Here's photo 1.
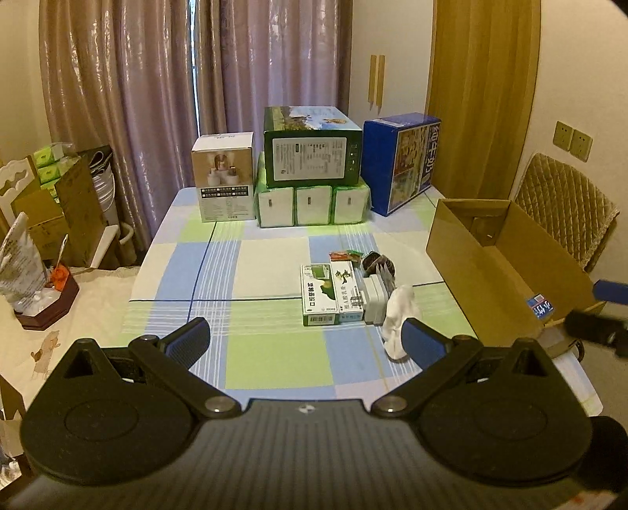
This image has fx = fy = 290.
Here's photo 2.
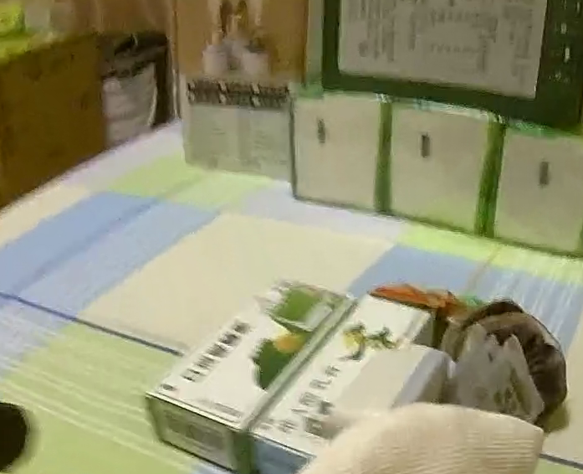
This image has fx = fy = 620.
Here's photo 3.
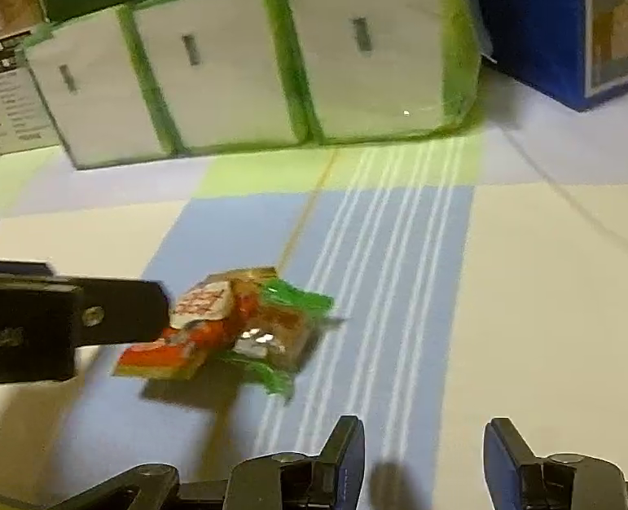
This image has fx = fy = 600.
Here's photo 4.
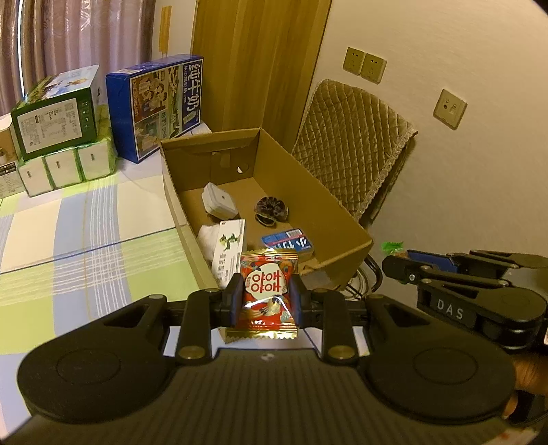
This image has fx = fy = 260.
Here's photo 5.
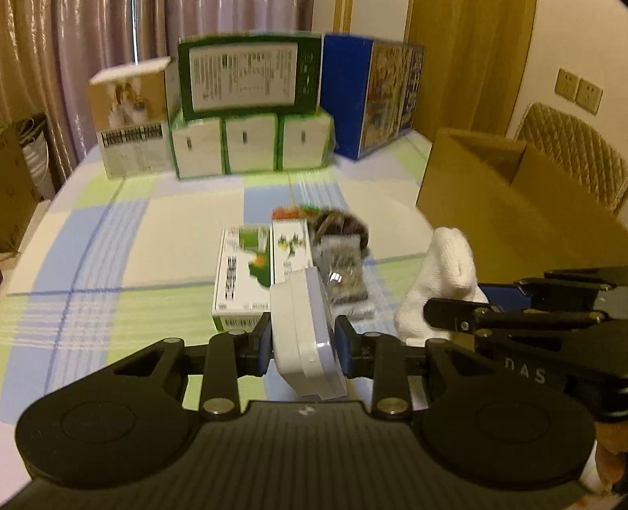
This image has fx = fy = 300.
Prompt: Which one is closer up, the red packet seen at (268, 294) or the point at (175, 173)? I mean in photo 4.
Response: The red packet seen at (268, 294) is in front.

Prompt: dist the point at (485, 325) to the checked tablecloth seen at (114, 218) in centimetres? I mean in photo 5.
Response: About 44.6 cm apart.

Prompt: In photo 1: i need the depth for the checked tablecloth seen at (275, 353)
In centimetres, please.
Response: That's 40.9 cm.

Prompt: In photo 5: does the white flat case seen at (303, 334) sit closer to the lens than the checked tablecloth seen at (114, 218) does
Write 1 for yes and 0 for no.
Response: 1

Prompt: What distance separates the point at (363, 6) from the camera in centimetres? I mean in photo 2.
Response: I'd say 45.3 cm.

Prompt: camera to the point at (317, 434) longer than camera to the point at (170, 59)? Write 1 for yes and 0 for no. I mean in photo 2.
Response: 0

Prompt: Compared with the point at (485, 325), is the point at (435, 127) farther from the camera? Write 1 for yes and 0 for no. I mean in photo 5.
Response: 1

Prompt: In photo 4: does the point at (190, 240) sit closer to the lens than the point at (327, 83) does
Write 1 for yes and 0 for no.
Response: 1

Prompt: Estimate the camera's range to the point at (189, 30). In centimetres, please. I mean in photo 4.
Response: Looks like 60.8 cm.

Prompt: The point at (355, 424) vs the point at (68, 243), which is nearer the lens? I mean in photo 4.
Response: Looks like the point at (355, 424).

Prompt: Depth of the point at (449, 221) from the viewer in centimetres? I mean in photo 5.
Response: 35.7 cm, roughly.

